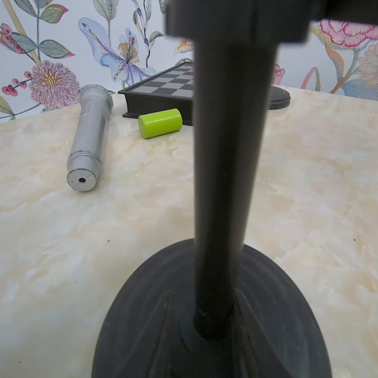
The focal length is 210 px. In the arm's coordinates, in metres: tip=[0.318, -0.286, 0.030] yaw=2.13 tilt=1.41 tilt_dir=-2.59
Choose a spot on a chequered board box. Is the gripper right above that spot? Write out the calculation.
Chequered board box: at (165, 84)
Spot straight below the gripper: (203, 304)
Error right in the image ≈ -0.068 m
Error up in the image ≈ 0.372 m
Image right, in the arm's axes = (cos(yaw), sin(yaw)) = (cos(2.13), sin(2.13)) = (-0.531, 0.848)
Image up, in the arm's axes = (-sin(yaw), cos(yaw)) = (-0.848, -0.531)
Move = error right * image right + error up * image up = -0.068 * (-0.531, 0.848) + 0.372 * (-0.848, -0.531) = (-0.279, -0.255) m
New position = tip + move = (0.318, -0.286) + (-0.279, -0.255) = (0.039, -0.541) m
Length of the move = sqrt((-0.279)^2 + (-0.255)^2) = 0.378 m
Lined up (within 0.02 m)? 0.378 >= 0.02, so no
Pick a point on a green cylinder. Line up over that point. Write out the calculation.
Green cylinder: at (159, 122)
Spot straight below the gripper: (203, 304)
Error right in the image ≈ -0.061 m
Error up in the image ≈ 0.244 m
Image right, in the arm's axes = (cos(yaw), sin(yaw)) = (cos(2.13), sin(2.13)) = (-0.531, 0.848)
Image up, in the arm's axes = (-sin(yaw), cos(yaw)) = (-0.848, -0.531)
Move = error right * image right + error up * image up = -0.061 * (-0.531, 0.848) + 0.244 * (-0.848, -0.531) = (-0.175, -0.181) m
New position = tip + move = (0.318, -0.286) + (-0.175, -0.181) = (0.143, -0.467) m
Length of the move = sqrt((-0.175)^2 + (-0.181)^2) = 0.252 m
Lined up already (within 0.02 m)? 0.252 >= 0.02, so no
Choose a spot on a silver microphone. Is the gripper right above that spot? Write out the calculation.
Silver microphone: at (88, 130)
Spot straight below the gripper: (203, 304)
Error right in the image ≈ -0.136 m
Error up in the image ≈ 0.192 m
Image right, in the arm's axes = (cos(yaw), sin(yaw)) = (cos(2.13), sin(2.13)) = (-0.531, 0.848)
Image up, in the arm's axes = (-sin(yaw), cos(yaw)) = (-0.848, -0.531)
Move = error right * image right + error up * image up = -0.136 * (-0.531, 0.848) + 0.192 * (-0.848, -0.531) = (-0.091, -0.217) m
New position = tip + move = (0.318, -0.286) + (-0.091, -0.217) = (0.227, -0.503) m
Length of the move = sqrt((-0.091)^2 + (-0.217)^2) = 0.235 m
Lined up (within 0.02 m)? 0.235 >= 0.02, so no
